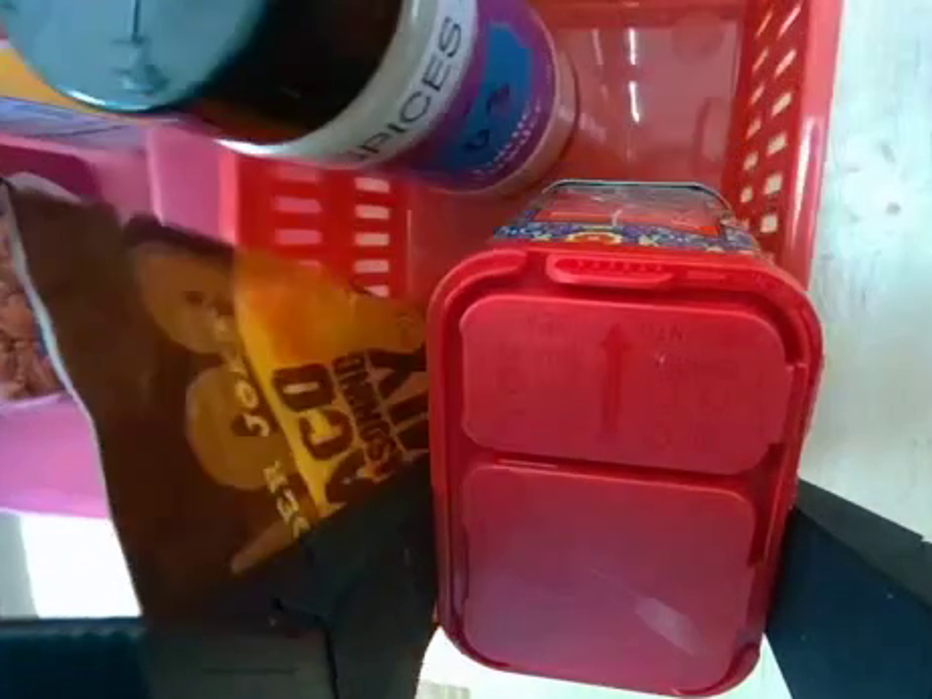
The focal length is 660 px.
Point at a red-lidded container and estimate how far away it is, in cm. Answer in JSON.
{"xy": [627, 334], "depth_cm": 7.8}
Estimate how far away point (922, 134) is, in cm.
14.9
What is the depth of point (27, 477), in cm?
15.9
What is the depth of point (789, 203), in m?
0.103
